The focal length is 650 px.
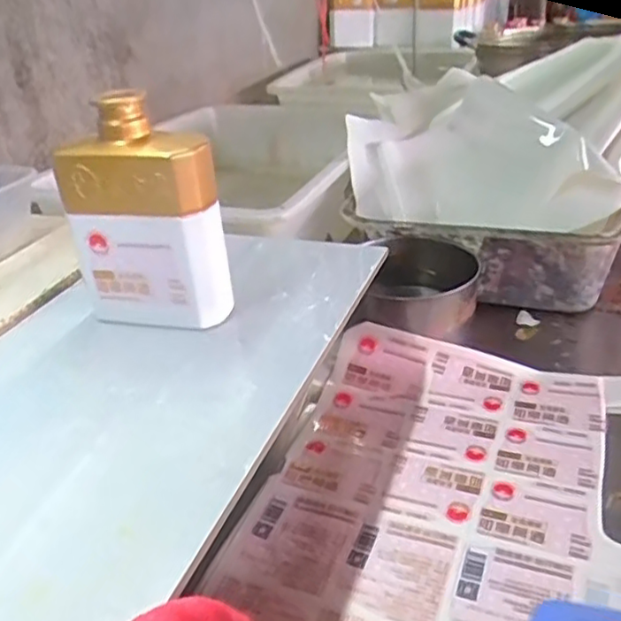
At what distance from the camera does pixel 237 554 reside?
44.7 cm

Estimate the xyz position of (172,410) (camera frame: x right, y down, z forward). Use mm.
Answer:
(-114, 83, 537)

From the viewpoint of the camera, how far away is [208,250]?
1.550 ft

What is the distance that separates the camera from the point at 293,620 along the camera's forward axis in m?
0.405

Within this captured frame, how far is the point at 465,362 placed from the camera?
0.605m

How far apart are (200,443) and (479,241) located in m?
0.345

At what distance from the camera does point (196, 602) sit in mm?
293

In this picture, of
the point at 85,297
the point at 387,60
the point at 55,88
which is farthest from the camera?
the point at 387,60

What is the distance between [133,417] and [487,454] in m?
0.290

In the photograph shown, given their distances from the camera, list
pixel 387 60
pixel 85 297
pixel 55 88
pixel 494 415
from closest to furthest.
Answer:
pixel 85 297, pixel 494 415, pixel 55 88, pixel 387 60

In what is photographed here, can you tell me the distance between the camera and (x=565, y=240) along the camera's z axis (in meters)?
0.619

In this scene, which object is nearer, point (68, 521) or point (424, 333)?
point (68, 521)

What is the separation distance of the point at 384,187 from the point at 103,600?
54.2cm

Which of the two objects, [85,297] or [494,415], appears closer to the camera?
[85,297]

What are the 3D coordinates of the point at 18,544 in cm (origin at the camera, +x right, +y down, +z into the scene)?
(-24.3, 19.4, 54.2)

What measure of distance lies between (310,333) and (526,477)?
19.7cm

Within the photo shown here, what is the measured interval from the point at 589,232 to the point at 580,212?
0.323 ft

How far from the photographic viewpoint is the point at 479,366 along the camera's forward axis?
601mm

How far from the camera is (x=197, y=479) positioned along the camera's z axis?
55.4 centimetres

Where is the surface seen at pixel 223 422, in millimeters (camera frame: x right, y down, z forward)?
(-71, 92, 535)

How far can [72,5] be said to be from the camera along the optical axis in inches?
33.44

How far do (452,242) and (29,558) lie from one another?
1.615ft

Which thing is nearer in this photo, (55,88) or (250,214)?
(250,214)
